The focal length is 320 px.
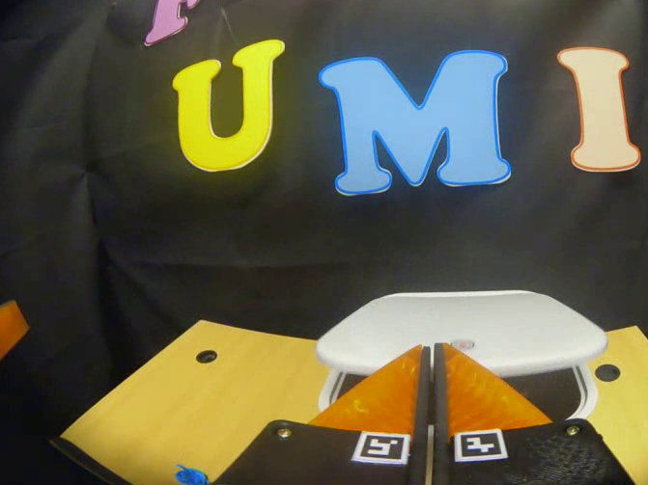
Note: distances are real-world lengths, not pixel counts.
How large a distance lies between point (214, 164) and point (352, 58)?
0.370m

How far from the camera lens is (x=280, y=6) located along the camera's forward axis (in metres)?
0.482

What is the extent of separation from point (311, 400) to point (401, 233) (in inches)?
15.99

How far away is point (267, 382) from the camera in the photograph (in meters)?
0.571

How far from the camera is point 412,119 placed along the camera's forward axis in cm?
48.7

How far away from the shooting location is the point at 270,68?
20.83 inches

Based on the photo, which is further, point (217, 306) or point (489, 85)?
point (217, 306)

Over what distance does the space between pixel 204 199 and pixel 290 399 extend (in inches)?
20.59

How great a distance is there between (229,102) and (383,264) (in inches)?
20.20

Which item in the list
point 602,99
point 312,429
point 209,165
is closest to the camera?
point 312,429

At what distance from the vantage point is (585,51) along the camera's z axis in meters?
0.310

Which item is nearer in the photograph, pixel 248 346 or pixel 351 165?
pixel 351 165

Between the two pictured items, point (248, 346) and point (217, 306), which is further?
point (217, 306)

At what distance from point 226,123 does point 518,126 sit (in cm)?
58.9

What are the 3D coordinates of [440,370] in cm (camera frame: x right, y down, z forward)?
(4.4, 6.3, 11.4)

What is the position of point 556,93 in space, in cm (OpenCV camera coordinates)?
(39.5, -31.3, 37.3)

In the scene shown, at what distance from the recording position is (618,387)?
0.991 ft

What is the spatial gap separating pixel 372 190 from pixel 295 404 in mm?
482

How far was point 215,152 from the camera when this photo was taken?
2.017ft

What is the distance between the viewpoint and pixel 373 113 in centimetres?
50.7

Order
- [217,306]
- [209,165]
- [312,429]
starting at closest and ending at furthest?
[312,429], [209,165], [217,306]

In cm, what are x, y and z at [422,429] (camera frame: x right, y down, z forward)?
(2.3, 6.7, 7.6)

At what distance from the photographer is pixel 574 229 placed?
0.447 m
